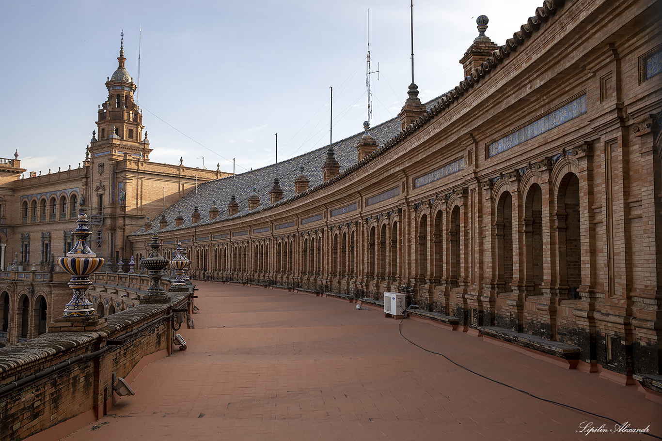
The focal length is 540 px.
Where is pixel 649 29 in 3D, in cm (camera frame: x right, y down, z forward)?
(474, -284, 805)

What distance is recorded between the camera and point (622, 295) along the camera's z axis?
8727mm

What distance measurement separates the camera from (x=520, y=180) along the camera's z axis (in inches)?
491

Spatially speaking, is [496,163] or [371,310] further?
[371,310]

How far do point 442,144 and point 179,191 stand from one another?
215 ft

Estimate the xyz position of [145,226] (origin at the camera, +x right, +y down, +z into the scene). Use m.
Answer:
(-24.01, 0.75, 69.94)

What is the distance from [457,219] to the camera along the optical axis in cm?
1689

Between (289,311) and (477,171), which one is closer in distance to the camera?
(477,171)

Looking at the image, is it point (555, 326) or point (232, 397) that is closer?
point (232, 397)

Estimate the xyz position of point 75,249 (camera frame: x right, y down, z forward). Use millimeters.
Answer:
(-3666, 418, 7777)

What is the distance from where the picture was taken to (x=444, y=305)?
54.5ft

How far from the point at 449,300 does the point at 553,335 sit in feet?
18.7

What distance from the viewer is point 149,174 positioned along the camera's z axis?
72938 mm

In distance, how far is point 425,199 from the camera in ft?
60.6

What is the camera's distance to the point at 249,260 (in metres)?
45.7

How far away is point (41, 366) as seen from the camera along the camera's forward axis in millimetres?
5832

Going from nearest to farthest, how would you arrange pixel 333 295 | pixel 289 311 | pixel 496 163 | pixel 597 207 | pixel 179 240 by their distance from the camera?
pixel 597 207, pixel 496 163, pixel 289 311, pixel 333 295, pixel 179 240

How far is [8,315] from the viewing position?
4984 centimetres

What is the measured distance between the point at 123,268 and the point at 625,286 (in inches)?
2554

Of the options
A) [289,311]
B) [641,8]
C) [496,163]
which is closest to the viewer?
[641,8]

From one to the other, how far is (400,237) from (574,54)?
12.5 m

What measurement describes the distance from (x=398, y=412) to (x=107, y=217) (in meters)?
69.9

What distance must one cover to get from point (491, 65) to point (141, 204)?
219 ft
